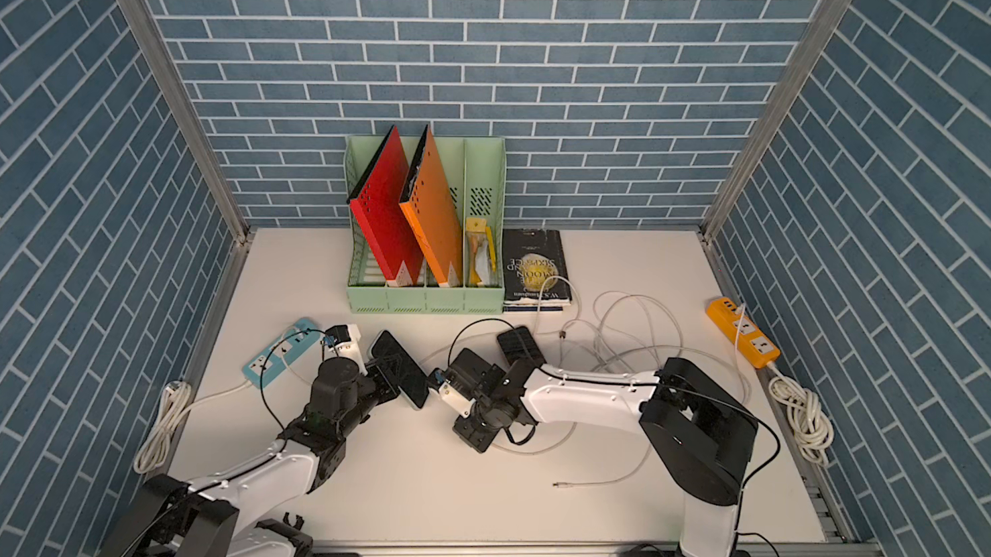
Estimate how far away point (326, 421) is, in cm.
67.7
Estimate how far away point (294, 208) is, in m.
1.225
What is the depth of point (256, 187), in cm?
117.6
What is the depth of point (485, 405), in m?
0.742
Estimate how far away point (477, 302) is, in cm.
104.1
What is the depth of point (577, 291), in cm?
109.6
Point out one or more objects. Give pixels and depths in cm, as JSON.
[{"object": "green plastic file organizer", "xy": [473, 169], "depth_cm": 109.0}, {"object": "orange folder", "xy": [426, 202], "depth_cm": 89.2}, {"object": "yellow small booklet", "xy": [482, 246], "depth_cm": 115.0}, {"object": "red folder", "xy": [375, 200], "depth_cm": 88.5}]
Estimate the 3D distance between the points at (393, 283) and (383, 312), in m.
0.088
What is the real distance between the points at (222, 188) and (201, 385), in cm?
45.3
